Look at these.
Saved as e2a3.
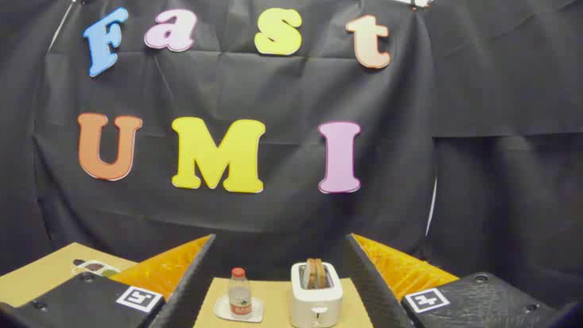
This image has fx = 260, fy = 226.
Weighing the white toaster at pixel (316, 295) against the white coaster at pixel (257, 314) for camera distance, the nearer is the white toaster.
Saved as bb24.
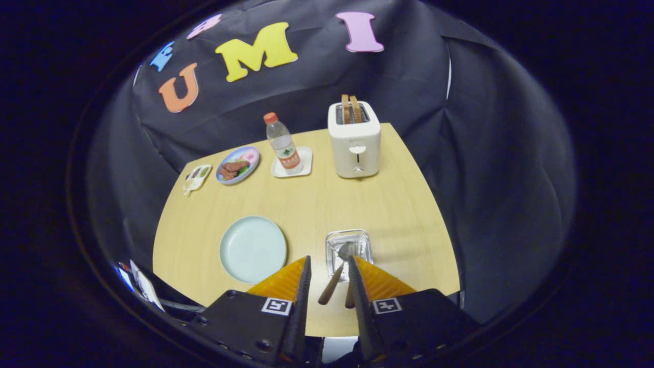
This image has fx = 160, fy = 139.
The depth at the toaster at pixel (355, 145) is 36 centimeters.
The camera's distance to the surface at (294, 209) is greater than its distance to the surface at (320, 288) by 15 centimeters.
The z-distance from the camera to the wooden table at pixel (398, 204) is 40 centimeters.
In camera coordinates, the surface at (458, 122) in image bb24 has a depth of 53 centimeters.
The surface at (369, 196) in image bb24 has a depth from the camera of 43 centimeters.
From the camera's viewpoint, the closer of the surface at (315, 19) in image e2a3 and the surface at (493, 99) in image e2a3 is the surface at (493, 99) in image e2a3.
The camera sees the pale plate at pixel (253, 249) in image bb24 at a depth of 36 centimeters.
